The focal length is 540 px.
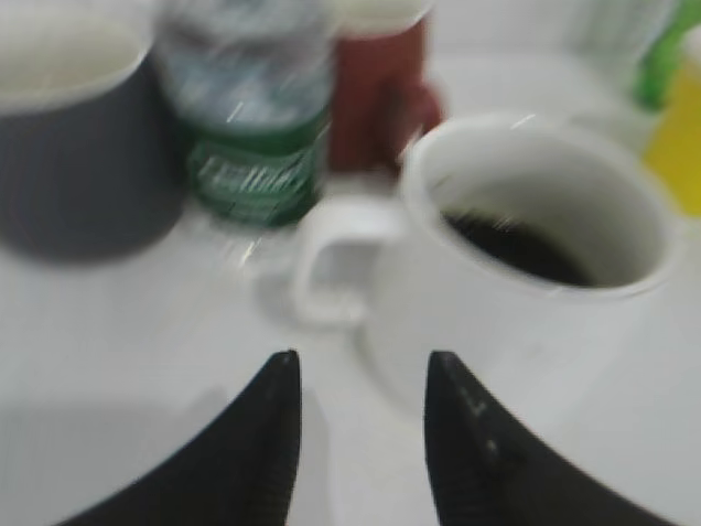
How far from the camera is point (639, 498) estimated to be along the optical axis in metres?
0.19

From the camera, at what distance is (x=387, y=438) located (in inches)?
7.73

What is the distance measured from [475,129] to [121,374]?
0.512ft

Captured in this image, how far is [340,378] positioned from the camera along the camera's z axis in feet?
0.69

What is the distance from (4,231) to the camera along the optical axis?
7.88 inches

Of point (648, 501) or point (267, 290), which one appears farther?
point (267, 290)

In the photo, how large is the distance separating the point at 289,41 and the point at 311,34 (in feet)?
0.04

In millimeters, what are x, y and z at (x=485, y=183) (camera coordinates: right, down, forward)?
(51, -30, 206)

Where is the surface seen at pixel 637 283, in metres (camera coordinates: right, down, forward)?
(0.076, 0.005, 0.144)

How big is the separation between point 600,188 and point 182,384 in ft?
0.53

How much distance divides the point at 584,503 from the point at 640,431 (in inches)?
6.57

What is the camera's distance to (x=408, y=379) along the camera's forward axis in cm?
19.7

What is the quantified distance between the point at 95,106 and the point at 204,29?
4.7 centimetres

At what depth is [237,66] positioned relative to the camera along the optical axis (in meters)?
0.17

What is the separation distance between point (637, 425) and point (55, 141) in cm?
23.2

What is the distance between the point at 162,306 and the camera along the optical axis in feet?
0.74

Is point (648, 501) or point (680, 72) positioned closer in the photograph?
point (648, 501)

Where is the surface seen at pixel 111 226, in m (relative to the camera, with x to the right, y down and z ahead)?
(-0.093, -0.014, 0.212)

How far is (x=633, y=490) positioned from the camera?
0.19 metres

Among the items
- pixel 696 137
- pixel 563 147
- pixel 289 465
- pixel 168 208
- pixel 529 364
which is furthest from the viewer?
pixel 696 137

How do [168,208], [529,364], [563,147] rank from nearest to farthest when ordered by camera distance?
[529,364]
[563,147]
[168,208]

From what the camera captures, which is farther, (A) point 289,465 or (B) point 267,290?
(B) point 267,290

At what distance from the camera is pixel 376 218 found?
16.9 centimetres
